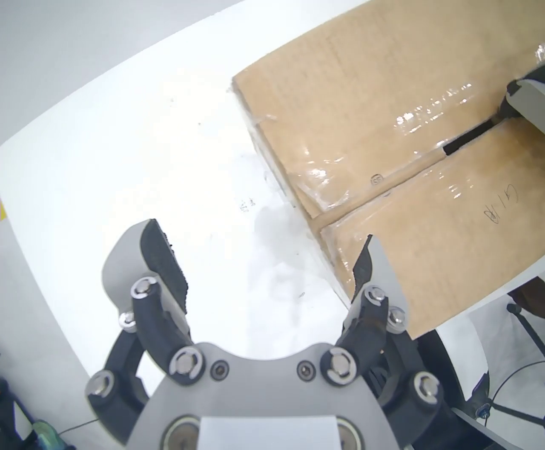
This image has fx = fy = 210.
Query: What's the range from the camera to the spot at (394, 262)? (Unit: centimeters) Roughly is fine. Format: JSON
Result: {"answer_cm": 15}
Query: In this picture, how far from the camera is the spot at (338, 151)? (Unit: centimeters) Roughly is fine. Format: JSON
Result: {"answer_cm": 15}
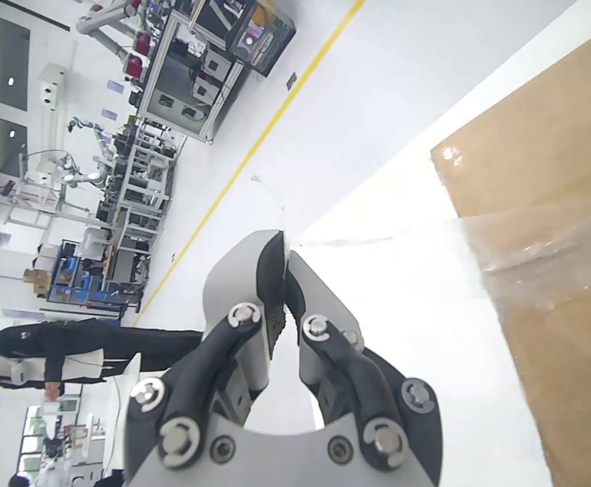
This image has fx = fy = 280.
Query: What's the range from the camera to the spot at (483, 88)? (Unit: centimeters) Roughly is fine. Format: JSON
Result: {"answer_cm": 38}
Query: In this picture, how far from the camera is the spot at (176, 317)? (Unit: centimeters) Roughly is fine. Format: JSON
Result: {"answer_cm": 306}
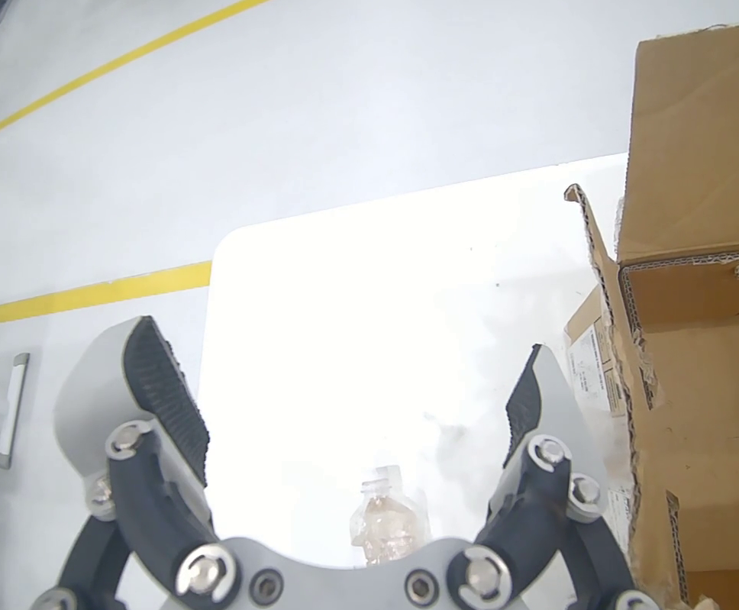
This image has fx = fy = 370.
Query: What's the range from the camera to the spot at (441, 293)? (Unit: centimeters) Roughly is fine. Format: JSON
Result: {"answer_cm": 43}
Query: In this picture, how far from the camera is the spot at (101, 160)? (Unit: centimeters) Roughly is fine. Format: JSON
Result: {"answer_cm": 171}
